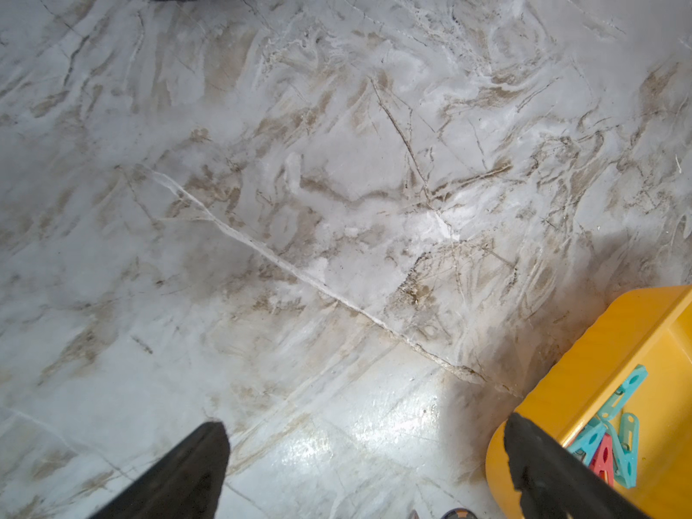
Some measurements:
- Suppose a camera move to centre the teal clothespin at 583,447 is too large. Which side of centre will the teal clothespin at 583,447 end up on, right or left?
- Left.
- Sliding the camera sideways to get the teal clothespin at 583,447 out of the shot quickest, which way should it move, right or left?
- Left.
